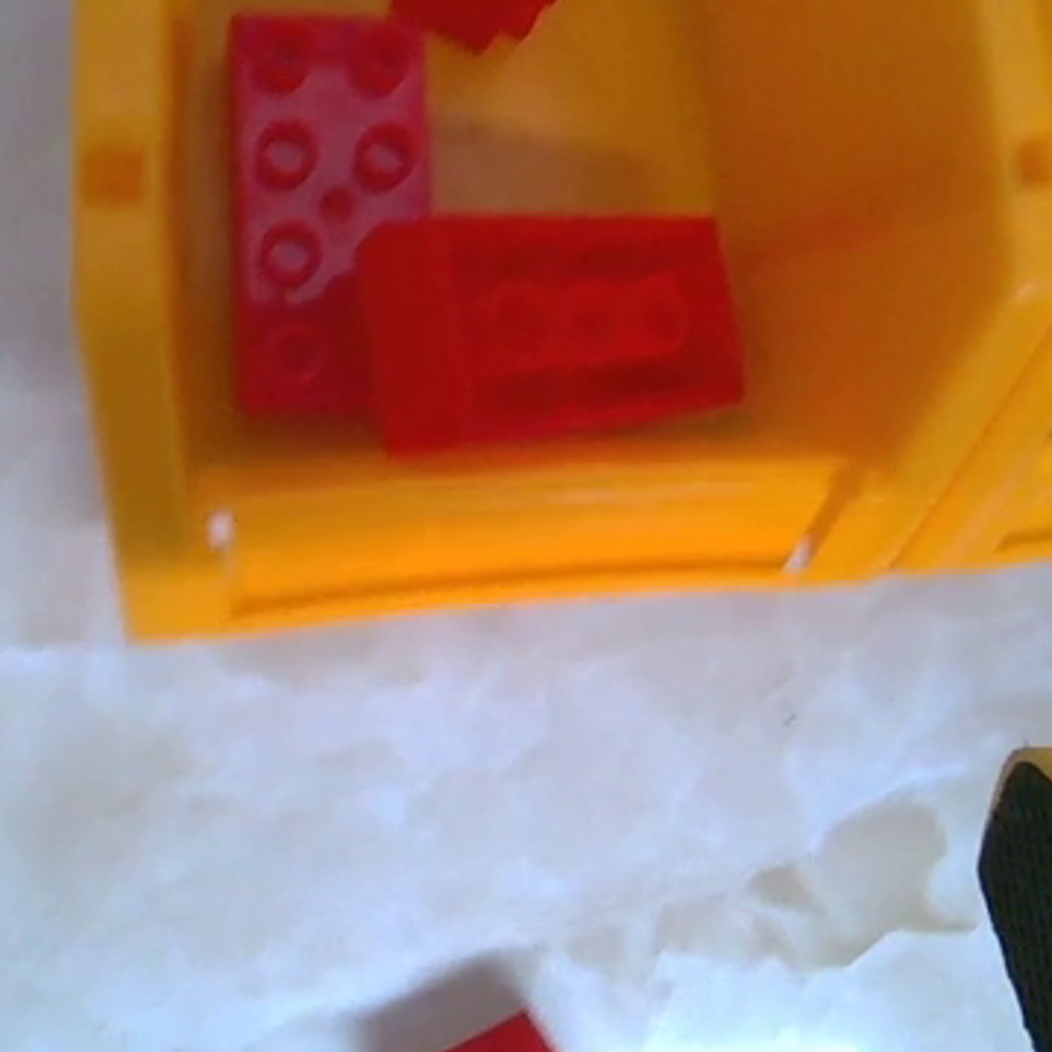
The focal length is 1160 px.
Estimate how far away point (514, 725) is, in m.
0.20
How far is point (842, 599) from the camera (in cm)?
21.9
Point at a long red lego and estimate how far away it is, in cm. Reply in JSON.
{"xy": [514, 326], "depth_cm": 17.4}
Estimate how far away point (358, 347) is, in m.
0.18
